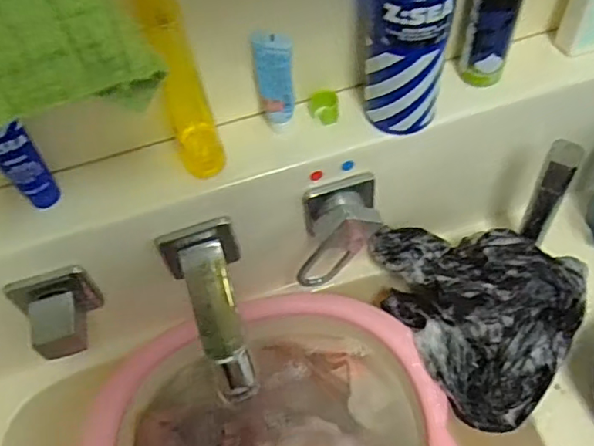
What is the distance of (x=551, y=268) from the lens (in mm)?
470

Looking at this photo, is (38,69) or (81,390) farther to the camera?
(81,390)

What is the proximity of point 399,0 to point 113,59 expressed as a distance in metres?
0.197

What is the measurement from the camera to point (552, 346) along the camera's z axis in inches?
19.63

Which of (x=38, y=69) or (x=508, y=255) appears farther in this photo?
(x=508, y=255)

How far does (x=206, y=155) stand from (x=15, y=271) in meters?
0.311

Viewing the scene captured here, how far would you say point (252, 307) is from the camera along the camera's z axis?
55.7 cm

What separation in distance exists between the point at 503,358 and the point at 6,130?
0.428 metres

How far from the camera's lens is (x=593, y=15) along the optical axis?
1.459ft

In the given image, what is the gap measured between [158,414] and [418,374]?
0.248 m

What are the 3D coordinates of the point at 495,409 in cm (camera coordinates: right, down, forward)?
(16.5, 15.5, 48.8)

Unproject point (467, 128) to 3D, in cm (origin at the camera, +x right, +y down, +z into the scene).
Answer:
(17.4, -9.6, 59.7)

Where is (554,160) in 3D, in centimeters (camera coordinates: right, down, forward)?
(19.2, -4.6, 43.8)

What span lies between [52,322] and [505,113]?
1.479ft

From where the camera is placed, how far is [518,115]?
57.4 cm

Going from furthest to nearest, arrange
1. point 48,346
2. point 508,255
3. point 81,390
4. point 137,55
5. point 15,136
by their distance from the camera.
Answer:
point 81,390, point 508,255, point 48,346, point 15,136, point 137,55

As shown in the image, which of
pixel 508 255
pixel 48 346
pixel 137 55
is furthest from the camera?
pixel 508 255

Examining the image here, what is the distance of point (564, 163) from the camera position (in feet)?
1.427

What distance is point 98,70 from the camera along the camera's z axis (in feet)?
0.819

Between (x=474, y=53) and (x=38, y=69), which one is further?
(x=474, y=53)

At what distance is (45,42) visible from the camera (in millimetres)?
242

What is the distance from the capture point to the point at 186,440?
55.3 centimetres

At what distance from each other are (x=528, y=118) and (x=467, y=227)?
12.3 cm
